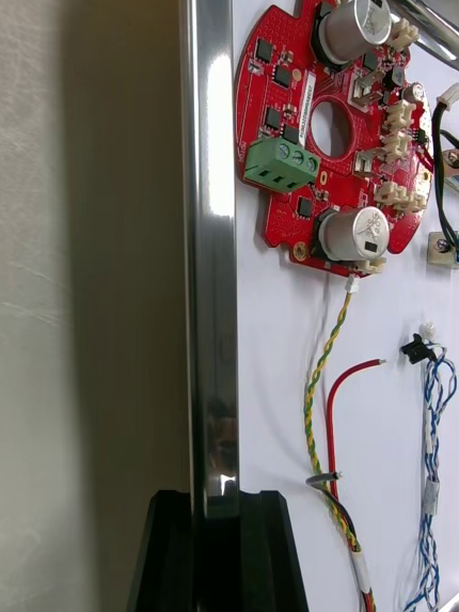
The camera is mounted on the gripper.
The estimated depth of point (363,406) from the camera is 210mm.
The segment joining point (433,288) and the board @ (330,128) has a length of 121mm.
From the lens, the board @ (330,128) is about 172mm away.
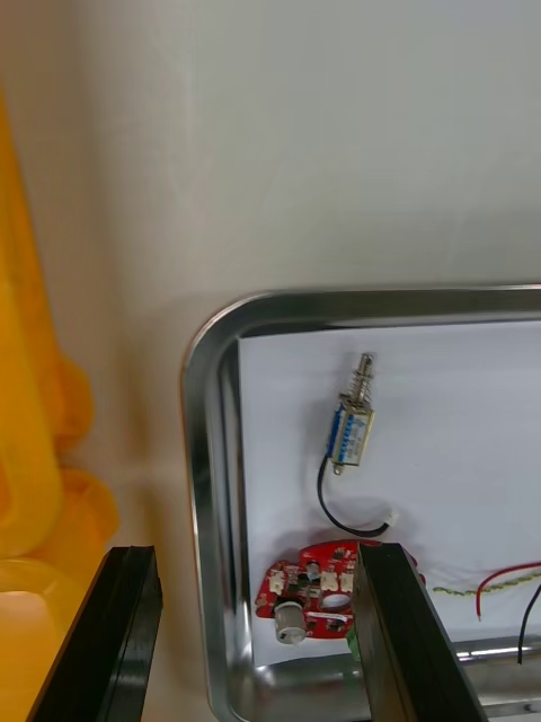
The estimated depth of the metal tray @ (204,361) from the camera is 173mm.
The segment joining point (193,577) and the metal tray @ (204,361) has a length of 139mm.
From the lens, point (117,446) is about 213mm away.
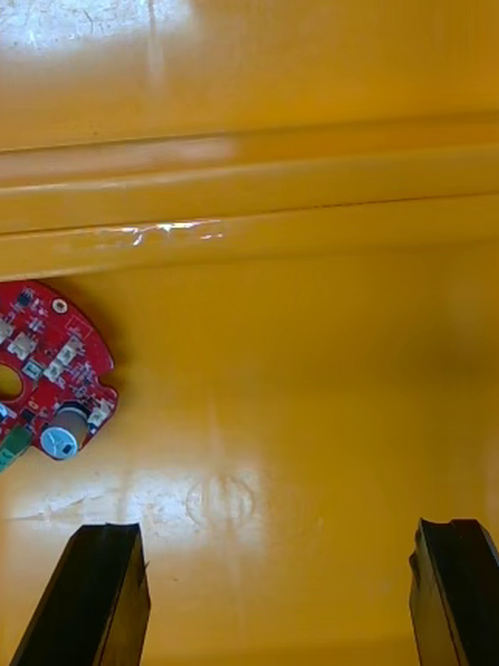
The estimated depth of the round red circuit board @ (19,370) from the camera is 265mm.
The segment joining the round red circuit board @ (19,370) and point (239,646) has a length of 188mm.
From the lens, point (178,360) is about 274mm away.
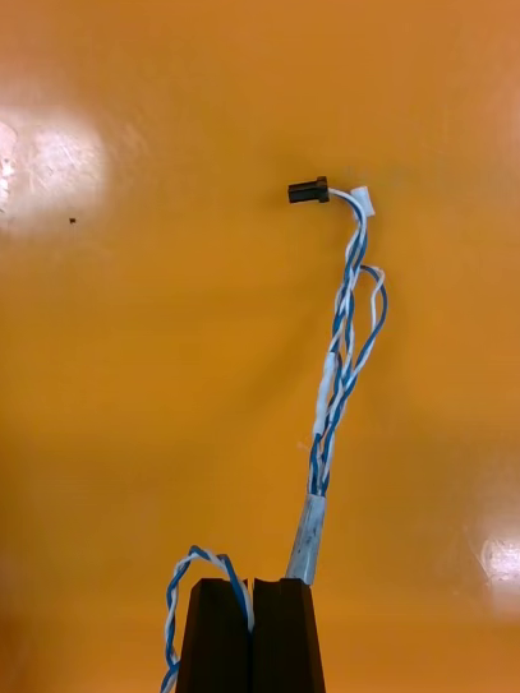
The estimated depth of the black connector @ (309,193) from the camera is 138mm.
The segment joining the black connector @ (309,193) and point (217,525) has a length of 114mm.
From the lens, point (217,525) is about 175mm away.
